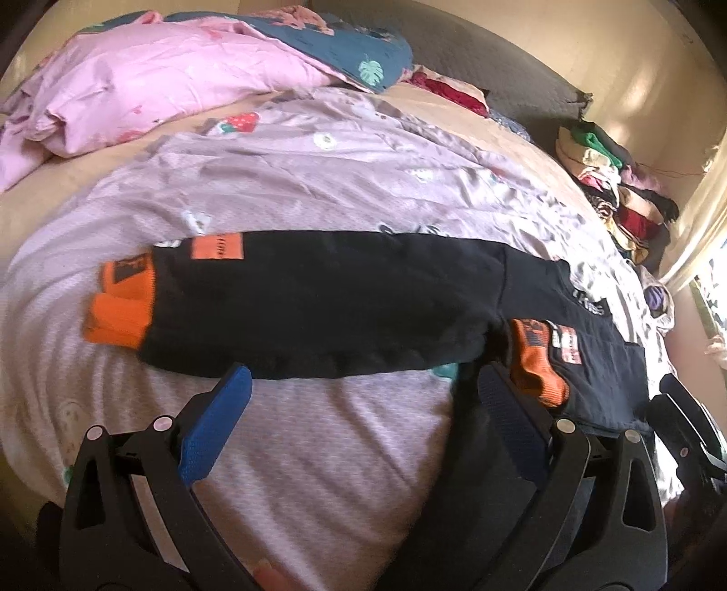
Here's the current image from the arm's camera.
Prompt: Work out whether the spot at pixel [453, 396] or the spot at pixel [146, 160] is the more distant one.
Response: It's the spot at pixel [146, 160].

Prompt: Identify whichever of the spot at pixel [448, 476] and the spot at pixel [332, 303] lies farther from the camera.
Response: That's the spot at pixel [332, 303].

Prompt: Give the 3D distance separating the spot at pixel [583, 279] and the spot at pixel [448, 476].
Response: Best guess: 17.8 inches.

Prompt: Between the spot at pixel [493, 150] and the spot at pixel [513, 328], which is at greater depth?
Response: The spot at pixel [493, 150] sits farther back.

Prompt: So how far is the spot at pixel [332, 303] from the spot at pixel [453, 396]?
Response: 4.4 inches

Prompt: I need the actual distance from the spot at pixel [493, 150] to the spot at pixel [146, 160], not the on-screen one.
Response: Close to 36.2 inches.

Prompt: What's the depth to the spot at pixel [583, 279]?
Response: The spot at pixel [583, 279] sits about 15.4 inches away.

